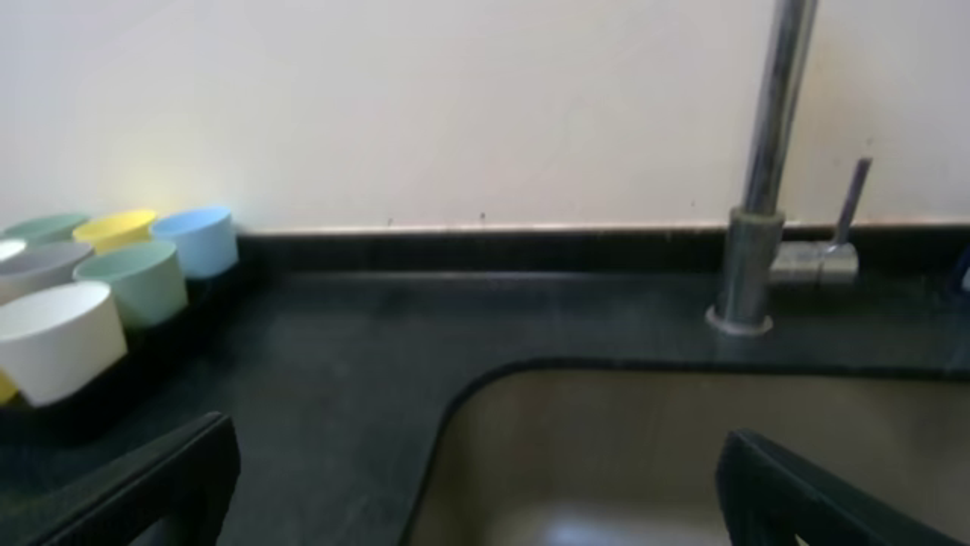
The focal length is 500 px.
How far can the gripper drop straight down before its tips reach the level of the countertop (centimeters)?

16.6 cm

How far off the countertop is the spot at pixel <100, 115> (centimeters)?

17.8 cm

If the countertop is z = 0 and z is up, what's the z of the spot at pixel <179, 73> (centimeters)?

21.1 cm

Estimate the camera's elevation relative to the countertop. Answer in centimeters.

24.1 cm

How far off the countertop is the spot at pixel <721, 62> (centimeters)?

18.5 cm

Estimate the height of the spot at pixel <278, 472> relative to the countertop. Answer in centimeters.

0.0 cm

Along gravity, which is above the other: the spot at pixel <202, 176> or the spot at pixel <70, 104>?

the spot at pixel <70, 104>

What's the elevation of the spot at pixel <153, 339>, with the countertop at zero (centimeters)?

3.5 cm

